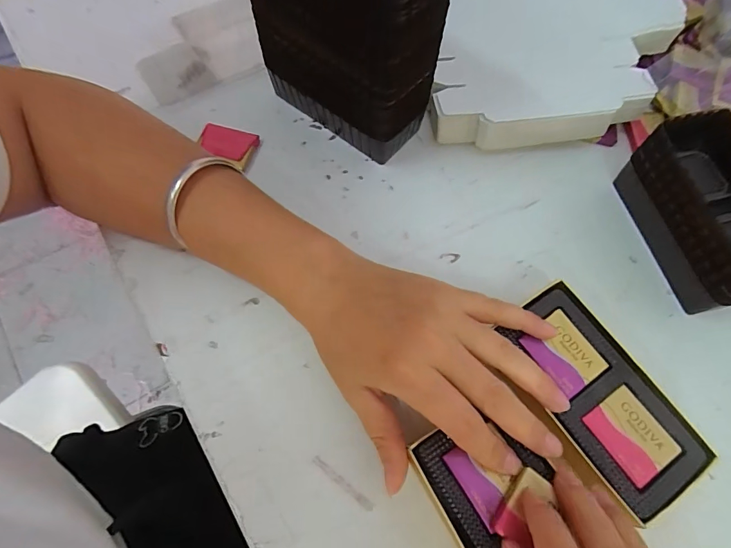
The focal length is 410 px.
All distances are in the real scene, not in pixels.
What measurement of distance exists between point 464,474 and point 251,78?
12.46 inches

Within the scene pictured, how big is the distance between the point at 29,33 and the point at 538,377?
1.507 feet

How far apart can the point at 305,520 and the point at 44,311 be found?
42.37 inches

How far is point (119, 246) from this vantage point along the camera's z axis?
273mm

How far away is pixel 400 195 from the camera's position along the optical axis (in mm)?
292

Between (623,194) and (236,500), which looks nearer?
(236,500)

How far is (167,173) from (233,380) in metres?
0.125

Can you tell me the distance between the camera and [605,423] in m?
0.204

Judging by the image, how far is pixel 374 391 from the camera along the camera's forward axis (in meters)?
0.212

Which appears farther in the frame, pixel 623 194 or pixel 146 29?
pixel 146 29

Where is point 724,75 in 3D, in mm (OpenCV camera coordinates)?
(282, -156, 311)

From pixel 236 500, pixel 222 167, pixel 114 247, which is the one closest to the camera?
pixel 236 500

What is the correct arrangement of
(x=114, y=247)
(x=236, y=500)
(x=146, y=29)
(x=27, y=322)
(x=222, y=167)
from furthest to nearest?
(x=27, y=322) → (x=146, y=29) → (x=114, y=247) → (x=222, y=167) → (x=236, y=500)

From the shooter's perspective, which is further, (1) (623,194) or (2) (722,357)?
(1) (623,194)

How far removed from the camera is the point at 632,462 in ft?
0.645

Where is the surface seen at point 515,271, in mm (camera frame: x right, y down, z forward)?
(100, -1, 269)

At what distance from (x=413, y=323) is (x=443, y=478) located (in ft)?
0.245

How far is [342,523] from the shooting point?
0.213 meters

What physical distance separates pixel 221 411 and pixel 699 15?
18.04 inches

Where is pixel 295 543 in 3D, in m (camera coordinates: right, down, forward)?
(-0.035, 0.136, 0.210)

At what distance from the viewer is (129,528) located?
0.303 m

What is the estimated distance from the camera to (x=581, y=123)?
0.932 ft

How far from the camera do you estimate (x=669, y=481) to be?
19.1cm
